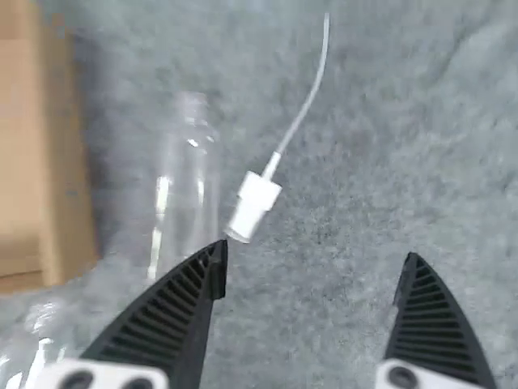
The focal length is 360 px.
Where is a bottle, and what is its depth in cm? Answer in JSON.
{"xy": [181, 186], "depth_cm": 24.5}
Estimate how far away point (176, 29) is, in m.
0.247
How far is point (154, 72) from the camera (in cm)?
24.6
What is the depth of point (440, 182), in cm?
25.4
